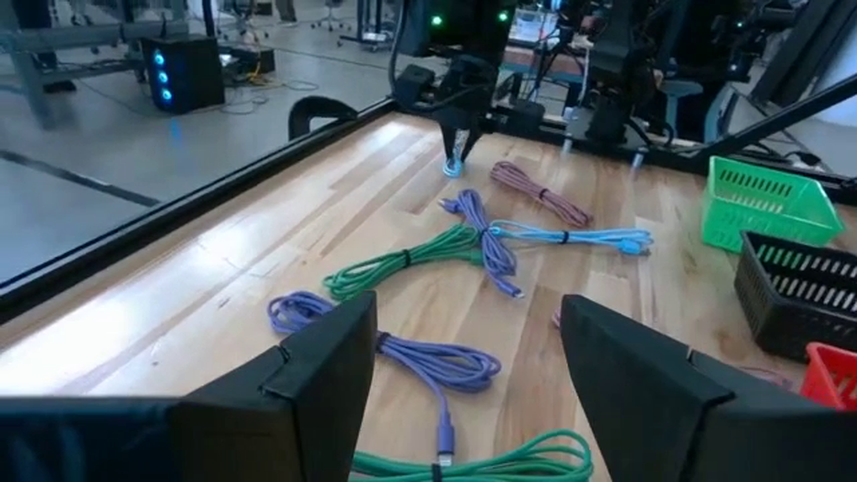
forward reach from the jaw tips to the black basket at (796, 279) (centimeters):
26.6
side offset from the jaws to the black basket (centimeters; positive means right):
+32.6
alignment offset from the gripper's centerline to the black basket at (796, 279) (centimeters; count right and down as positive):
(+32.6, +11.0)
